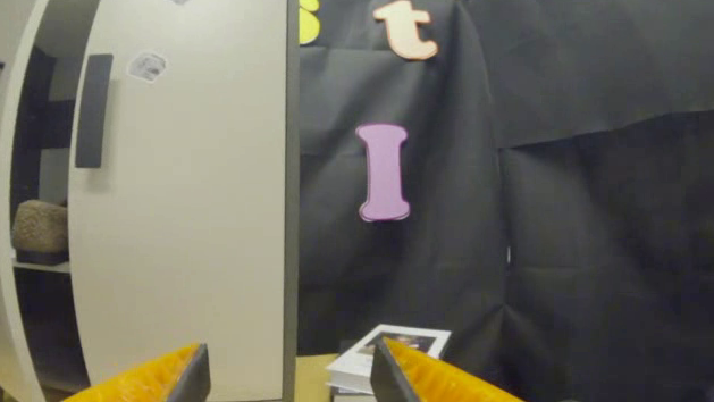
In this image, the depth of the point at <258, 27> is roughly 39.1 centimetres.
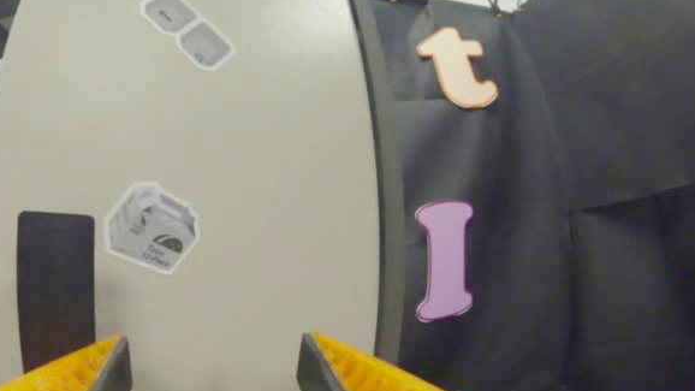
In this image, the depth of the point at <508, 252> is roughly 88.2 centimetres.
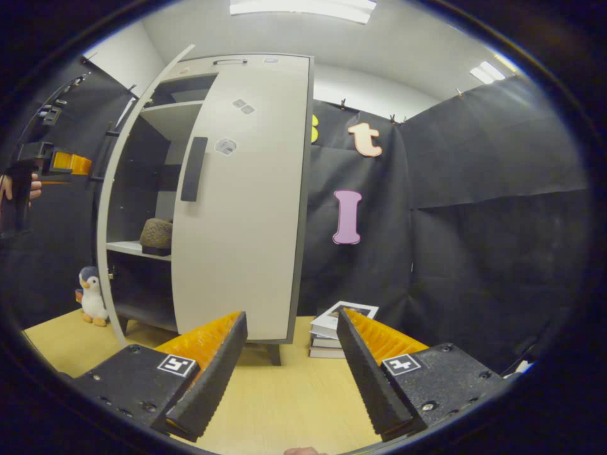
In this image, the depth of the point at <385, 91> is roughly 113.7 centimetres.
